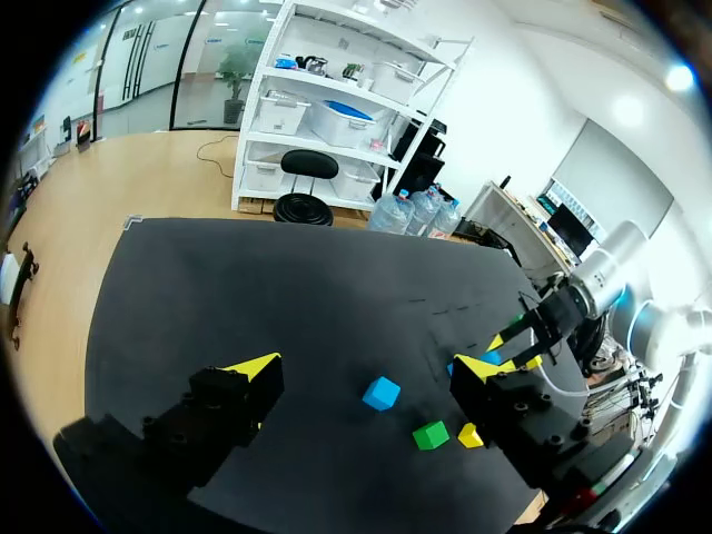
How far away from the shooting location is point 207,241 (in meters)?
0.311

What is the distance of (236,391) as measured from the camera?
0.059 metres

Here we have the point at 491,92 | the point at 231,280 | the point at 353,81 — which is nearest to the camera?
the point at 231,280

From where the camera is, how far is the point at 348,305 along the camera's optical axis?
1.157 ft

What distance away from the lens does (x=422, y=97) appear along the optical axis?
1.583 m

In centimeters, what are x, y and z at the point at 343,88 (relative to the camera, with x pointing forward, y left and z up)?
(104.8, 13.6, 106.5)

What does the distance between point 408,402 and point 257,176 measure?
151.4cm

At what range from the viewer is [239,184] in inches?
51.60

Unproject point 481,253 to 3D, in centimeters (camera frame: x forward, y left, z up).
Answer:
(70.3, -37.5, 6.2)

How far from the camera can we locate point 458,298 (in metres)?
0.483

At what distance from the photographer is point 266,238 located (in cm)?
37.0

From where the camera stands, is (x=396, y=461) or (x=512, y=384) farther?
(x=396, y=461)

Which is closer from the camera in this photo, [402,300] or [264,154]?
[402,300]

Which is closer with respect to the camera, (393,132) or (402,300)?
(402,300)

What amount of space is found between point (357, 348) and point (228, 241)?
0.859 ft

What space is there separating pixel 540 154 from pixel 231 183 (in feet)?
11.795

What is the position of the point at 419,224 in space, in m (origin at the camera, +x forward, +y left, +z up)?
(1.916, -0.449, 0.404)

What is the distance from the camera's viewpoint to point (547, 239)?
6.395ft

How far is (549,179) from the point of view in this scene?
99.62 inches

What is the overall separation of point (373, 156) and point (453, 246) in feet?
3.632

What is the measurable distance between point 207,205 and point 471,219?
3054 millimetres

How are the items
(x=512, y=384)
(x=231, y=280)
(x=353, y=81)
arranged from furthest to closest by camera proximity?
(x=353, y=81) > (x=231, y=280) > (x=512, y=384)

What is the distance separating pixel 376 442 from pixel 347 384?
3.31 inches
